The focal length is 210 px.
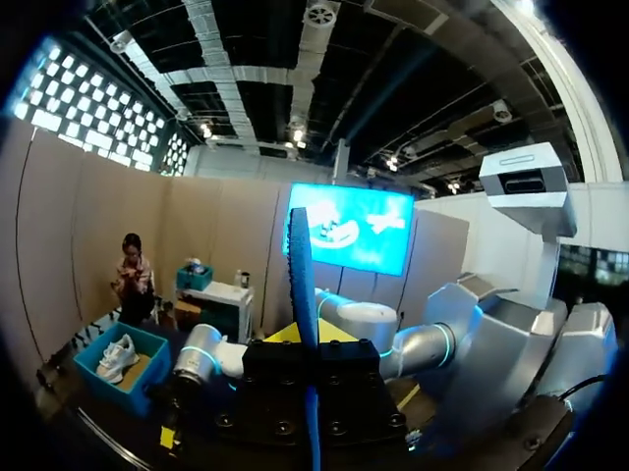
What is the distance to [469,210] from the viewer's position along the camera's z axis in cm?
239.5

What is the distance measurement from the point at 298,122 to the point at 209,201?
4.120 m

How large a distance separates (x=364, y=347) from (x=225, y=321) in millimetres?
2075

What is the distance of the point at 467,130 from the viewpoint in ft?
11.602

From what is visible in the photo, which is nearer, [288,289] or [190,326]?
[190,326]

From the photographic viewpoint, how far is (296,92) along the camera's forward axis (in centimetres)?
373.9

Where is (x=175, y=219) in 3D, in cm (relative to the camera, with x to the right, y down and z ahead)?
(-181.0, -28.0, 230.3)

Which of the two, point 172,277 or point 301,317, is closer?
point 301,317

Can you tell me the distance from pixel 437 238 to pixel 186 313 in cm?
287.4

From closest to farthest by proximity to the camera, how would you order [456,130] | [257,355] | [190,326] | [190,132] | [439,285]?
[257,355]
[190,326]
[439,285]
[456,130]
[190,132]

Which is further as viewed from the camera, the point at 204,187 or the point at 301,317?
the point at 204,187

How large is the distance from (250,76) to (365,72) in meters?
2.402

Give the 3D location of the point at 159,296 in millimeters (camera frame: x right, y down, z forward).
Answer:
(-2231, 823, 2348)

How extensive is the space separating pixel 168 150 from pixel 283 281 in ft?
21.300

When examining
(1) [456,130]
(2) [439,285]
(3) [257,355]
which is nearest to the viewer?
(3) [257,355]

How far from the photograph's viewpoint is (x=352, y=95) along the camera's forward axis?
4.109m

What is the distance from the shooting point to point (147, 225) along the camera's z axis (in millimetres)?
2063

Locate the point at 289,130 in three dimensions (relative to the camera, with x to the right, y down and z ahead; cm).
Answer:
(-74.0, -348.9, 593.5)

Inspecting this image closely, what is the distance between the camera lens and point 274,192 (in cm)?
222.0

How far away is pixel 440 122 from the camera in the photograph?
3801mm

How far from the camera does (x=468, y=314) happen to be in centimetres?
35.5

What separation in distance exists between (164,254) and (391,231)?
2771 millimetres

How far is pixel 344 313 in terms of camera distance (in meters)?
0.368
